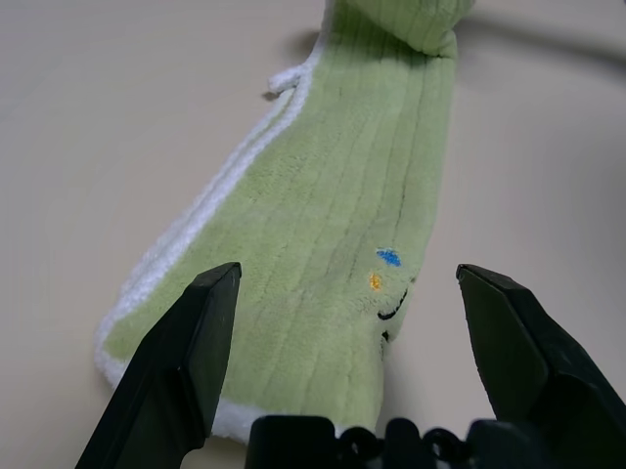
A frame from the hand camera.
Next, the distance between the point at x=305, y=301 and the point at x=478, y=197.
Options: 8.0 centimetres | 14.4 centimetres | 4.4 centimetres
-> 14.4 centimetres
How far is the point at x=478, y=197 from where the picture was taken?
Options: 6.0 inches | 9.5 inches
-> 9.5 inches
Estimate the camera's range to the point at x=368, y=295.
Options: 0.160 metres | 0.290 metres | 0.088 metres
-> 0.160 metres
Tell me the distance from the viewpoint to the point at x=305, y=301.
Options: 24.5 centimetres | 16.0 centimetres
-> 16.0 centimetres
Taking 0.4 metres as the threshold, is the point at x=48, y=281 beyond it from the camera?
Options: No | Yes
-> No
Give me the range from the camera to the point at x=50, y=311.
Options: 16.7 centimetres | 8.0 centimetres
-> 16.7 centimetres
